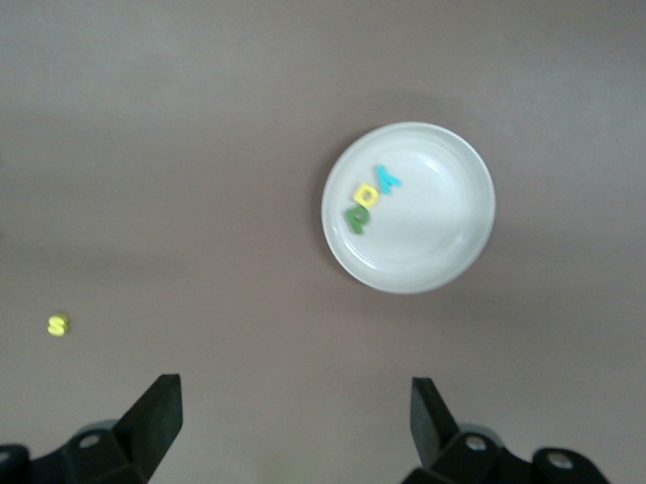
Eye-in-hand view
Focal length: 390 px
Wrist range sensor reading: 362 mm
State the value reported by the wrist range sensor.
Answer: The wrist range sensor reads 362 mm.
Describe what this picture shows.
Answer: A white round plate holding blue, yellow and green letter pieces sits on a plain greyish surface, with a yellow letter S off to the left and two black gripper fingers at the bottom edge.
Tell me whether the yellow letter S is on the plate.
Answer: No, it isn't.
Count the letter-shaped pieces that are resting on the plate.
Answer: There are three letter-shaped pieces on the plate.
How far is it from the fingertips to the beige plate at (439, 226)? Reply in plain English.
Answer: About 35.2 centimeters straight-line.
